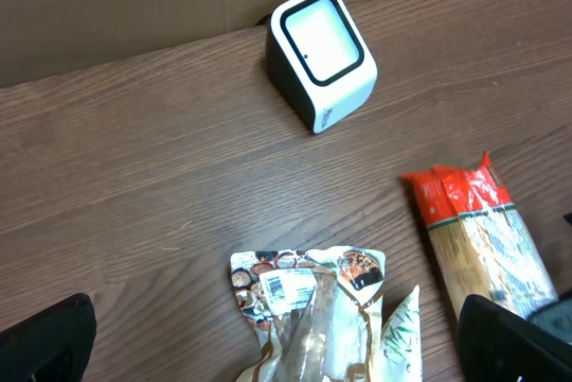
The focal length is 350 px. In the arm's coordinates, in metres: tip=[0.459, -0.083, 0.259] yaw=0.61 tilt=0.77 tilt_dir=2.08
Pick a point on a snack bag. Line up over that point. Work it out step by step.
Snack bag: at (493, 268)
Where the gripper would land: (244, 306)
Error right in the picture ≈ 0.239 m
Error up in the picture ≈ 0.034 m
Picture right, in the arm's axes = (cos(yaw), sin(yaw)) = (cos(0.61), sin(0.61)) = (0.820, 0.573)
Picture up, in the arm's axes = (-sin(yaw), cos(yaw)) = (-0.573, 0.820)
Move = error right × picture right + error up × picture up = 0.239 × (0.820, 0.573) + 0.034 × (-0.573, 0.820) = (0.176, 0.165) m
Goal = tip + move = (0.459, -0.083) + (0.176, 0.165) = (0.635, 0.082) m
Length of the move = √(0.176² + 0.165²) = 0.241 m
Lined up already (within 0.02 m)? 0.241 ≥ 0.02, so no
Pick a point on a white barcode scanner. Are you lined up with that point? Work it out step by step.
White barcode scanner: at (323, 72)
Where the gripper would land: (244, 306)
Error right in the picture ≈ 0.072 m
Error up in the picture ≈ 0.227 m
Picture right, in the arm's axes = (cos(yaw), sin(yaw)) = (cos(0.61), sin(0.61)) = (0.820, 0.573)
Picture up, in the arm's axes = (-sin(yaw), cos(yaw)) = (-0.573, 0.820)
Move = error right × picture right + error up × picture up = 0.072 × (0.820, 0.573) + 0.227 × (-0.573, 0.820) = (-0.071, 0.227) m
Goal = tip + move = (0.459, -0.083) + (-0.071, 0.227) = (0.388, 0.144) m
Length of the move = √((-0.071)² + 0.227²) = 0.238 m
Lined up (within 0.02 m)? 0.238 ≥ 0.02, so no
